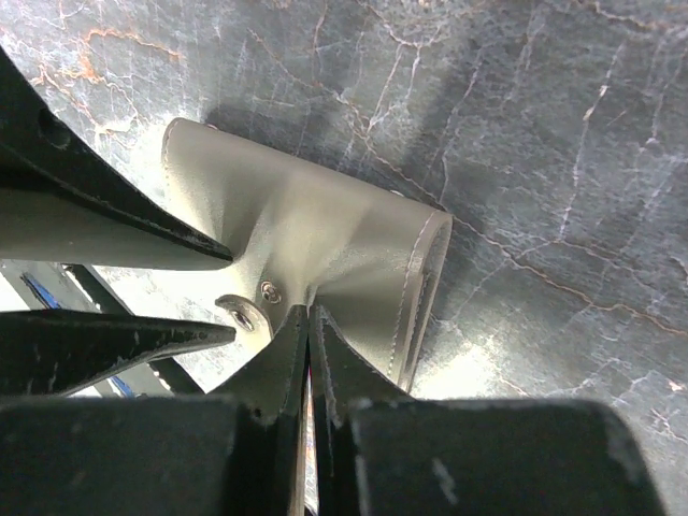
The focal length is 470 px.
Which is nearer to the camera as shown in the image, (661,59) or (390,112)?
(661,59)

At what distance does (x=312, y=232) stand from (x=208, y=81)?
0.228 feet

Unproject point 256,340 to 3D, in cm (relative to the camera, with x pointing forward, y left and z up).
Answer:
(16.6, 3.2, -3.0)

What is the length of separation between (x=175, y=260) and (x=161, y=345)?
35mm

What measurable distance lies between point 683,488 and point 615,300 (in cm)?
5.4

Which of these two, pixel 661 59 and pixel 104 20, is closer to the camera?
pixel 661 59

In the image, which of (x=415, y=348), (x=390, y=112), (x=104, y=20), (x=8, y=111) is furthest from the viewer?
(x=104, y=20)

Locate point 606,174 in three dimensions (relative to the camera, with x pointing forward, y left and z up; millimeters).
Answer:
(102, -55, 18)

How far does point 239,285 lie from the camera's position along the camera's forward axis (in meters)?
0.17

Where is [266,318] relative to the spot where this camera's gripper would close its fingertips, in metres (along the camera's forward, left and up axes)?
(0.011, 0.016, -0.003)

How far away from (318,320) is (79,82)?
175 millimetres

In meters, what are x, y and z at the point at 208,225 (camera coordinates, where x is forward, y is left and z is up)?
(0.163, 0.049, 0.012)

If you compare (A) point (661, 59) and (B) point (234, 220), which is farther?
(B) point (234, 220)

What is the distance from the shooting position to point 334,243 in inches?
5.29

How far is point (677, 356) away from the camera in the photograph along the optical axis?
109 mm

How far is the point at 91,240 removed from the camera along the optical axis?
0.12 m

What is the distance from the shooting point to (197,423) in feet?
0.10

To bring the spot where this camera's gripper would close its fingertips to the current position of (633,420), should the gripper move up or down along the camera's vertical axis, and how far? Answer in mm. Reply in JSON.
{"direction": "down", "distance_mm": 23}

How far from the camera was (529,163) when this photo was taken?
0.360 ft

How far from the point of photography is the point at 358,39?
12.1 centimetres

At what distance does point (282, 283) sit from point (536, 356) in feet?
0.26

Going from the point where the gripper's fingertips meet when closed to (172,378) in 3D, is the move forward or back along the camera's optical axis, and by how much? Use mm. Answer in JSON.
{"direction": "forward", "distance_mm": 139}

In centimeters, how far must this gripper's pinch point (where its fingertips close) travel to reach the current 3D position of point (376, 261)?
3.4

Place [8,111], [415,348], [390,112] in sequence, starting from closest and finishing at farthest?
[8,111], [390,112], [415,348]

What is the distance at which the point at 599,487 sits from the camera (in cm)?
3.1

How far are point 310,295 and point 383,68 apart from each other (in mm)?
69

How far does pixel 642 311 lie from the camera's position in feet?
0.36
